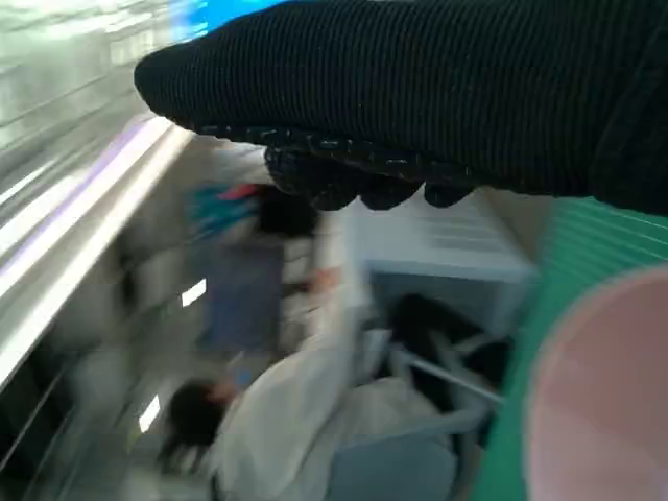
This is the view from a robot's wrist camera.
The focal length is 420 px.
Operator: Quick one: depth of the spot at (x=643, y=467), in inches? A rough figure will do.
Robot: 9 inches
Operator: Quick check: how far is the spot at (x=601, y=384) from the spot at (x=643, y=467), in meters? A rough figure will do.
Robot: 0.05 meters
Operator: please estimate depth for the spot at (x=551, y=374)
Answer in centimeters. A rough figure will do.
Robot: 23 centimeters
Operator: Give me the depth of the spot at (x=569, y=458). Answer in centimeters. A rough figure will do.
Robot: 23 centimeters
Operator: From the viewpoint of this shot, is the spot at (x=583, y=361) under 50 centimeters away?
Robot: yes
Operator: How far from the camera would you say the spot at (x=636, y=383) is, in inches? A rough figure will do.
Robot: 9 inches
